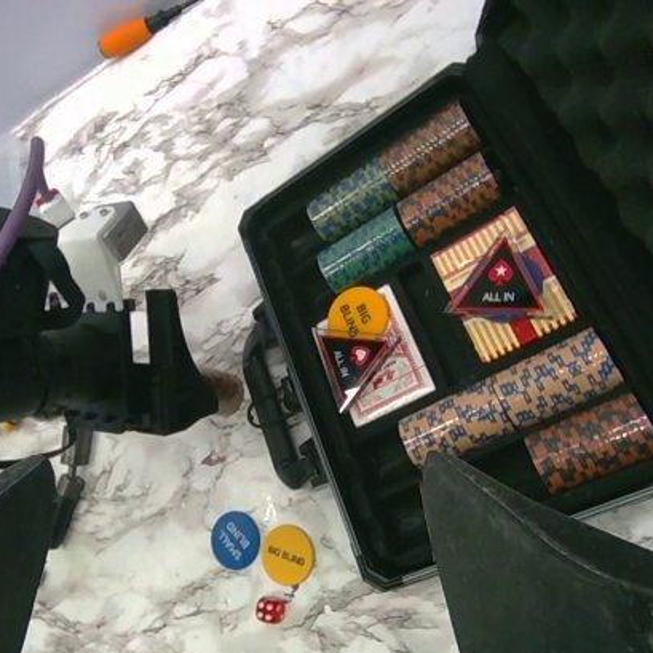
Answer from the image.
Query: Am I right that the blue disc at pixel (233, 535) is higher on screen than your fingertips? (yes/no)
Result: No.
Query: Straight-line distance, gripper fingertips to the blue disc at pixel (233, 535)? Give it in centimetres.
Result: That's about 40.1cm.
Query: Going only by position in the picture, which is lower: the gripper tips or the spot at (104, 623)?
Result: In the picture, the spot at (104, 623) appears lower than the gripper tips.
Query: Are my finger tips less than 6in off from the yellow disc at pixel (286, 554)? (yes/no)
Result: No.
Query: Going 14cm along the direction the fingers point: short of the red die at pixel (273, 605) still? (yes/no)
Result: No.
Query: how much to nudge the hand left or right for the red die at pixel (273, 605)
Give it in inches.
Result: From here, 0.6in to the right.
